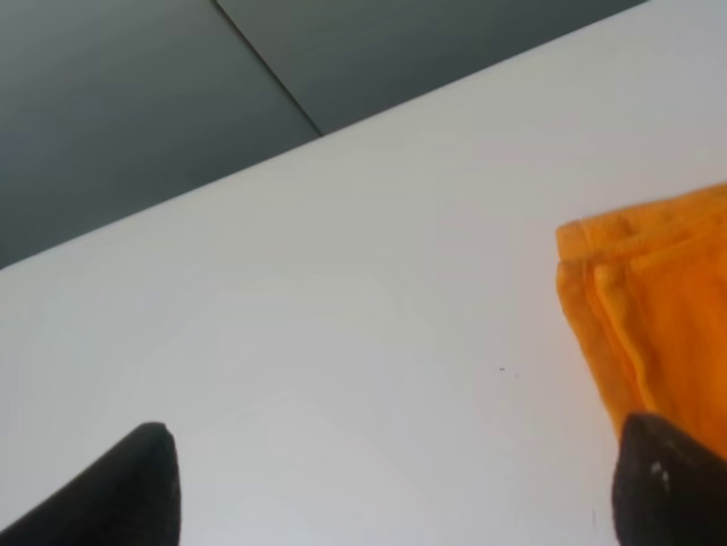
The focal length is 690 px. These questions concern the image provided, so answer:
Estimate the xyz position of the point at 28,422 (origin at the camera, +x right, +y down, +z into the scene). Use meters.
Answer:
(-0.238, 0.108, 0.498)

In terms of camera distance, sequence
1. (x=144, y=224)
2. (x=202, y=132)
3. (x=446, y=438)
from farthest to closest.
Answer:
(x=202, y=132)
(x=144, y=224)
(x=446, y=438)

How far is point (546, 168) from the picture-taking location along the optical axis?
42.5 centimetres

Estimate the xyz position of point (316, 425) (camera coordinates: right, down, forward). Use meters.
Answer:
(-0.029, 0.097, 0.432)

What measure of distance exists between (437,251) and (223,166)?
13.79 inches

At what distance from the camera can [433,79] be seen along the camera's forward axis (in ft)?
2.137

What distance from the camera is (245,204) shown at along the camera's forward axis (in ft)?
1.597

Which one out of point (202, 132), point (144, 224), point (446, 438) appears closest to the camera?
point (446, 438)

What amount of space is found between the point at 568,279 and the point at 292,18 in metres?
0.322

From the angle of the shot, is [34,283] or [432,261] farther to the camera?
[34,283]

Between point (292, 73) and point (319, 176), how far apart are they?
18.2cm

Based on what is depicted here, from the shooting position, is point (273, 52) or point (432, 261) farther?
point (273, 52)

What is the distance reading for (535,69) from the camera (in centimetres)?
44.3

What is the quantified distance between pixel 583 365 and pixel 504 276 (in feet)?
0.223

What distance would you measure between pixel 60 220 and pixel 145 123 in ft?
0.572

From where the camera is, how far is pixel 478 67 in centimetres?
64.2

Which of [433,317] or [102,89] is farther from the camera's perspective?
[102,89]

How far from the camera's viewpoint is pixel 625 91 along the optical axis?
0.421m

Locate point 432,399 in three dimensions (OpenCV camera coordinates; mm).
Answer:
(41, 77, 414)

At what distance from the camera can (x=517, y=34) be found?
2.019ft

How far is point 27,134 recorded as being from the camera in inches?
23.67

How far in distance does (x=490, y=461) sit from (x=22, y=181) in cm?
50.1

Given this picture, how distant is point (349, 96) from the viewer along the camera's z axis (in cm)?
65.3
